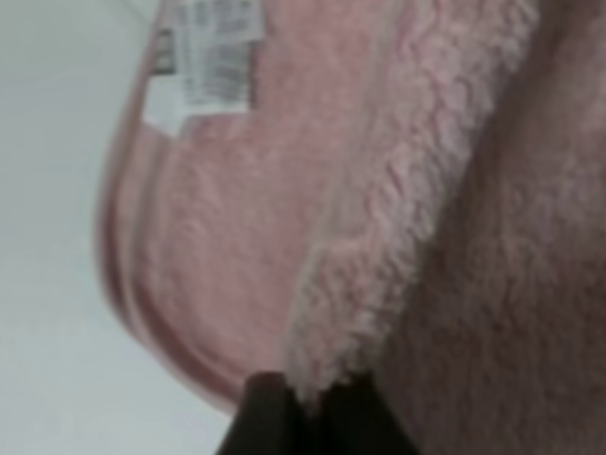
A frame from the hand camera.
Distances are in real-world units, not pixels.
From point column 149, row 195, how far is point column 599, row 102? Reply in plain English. In the real scene, point column 149, row 195 and point column 599, row 102 are separated by 9.9 cm, point to point.
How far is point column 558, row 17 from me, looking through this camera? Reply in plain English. The camera is separated from point column 558, row 17 by 16.0 cm.
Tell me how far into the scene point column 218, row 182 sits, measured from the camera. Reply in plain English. Point column 218, row 182 lies at roughly 20.3 cm from the camera.
